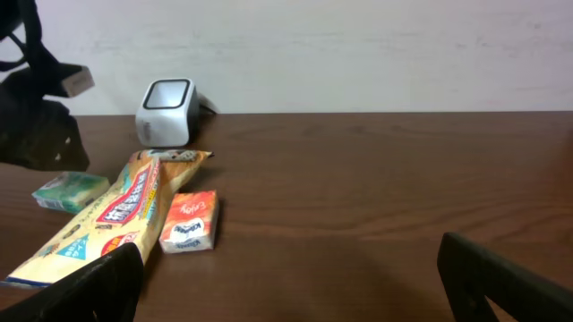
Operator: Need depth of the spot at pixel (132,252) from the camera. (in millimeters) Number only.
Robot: 89
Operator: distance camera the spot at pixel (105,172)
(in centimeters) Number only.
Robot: 44.3
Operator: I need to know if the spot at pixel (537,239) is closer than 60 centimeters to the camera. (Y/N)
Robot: Y
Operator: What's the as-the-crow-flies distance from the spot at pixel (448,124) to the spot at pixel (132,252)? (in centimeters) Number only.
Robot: 57.6
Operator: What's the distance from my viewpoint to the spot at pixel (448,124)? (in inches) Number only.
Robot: 21.1
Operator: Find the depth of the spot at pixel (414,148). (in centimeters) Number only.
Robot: 46.6
